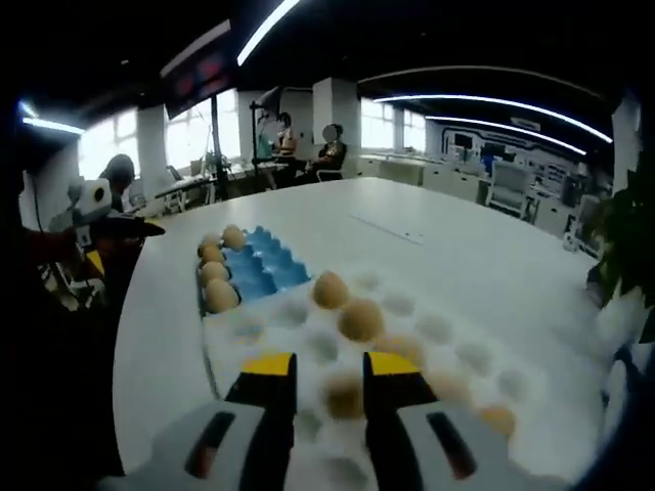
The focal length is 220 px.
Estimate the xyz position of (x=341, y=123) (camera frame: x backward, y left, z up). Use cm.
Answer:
(-399.0, -23.0, 276.7)

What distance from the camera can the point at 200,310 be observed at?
0.842ft

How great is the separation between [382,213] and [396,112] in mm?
6676

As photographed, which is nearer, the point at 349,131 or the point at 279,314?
the point at 279,314

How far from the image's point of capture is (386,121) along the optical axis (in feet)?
17.608

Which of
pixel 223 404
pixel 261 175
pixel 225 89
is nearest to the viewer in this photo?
pixel 223 404

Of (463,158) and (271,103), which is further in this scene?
(463,158)

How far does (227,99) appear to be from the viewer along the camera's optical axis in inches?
134.09

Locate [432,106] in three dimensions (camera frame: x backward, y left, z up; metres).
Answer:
(-5.168, -3.279, 4.705)

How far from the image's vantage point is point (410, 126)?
18.949ft

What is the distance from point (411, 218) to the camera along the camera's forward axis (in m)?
0.572

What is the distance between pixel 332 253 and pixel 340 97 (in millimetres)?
4666

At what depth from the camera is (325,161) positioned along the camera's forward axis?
2.242 m

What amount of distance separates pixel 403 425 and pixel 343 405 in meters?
0.097

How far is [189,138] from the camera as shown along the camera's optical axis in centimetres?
330.5

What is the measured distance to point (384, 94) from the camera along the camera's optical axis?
464.4 centimetres

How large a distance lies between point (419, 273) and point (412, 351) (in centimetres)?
20.6
